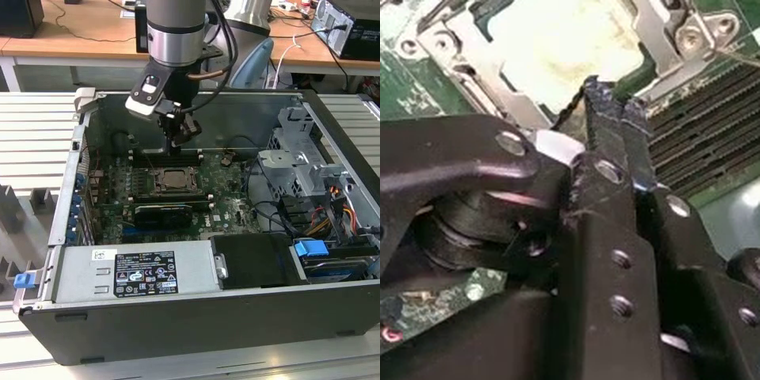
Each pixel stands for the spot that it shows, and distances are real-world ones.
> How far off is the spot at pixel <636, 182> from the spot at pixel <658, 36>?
Around 3.8 inches.
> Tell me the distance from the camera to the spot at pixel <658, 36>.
Around 8.4 inches.
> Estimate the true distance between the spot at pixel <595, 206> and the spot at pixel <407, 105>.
Around 5.7 inches.
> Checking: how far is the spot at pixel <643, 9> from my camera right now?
Around 8.2 inches.
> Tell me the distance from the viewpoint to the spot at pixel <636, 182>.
Around 5.2 inches.
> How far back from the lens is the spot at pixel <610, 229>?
Around 3.9 inches.
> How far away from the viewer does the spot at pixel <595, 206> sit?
Around 4.3 inches.
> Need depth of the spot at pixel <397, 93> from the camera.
Around 9.1 inches.
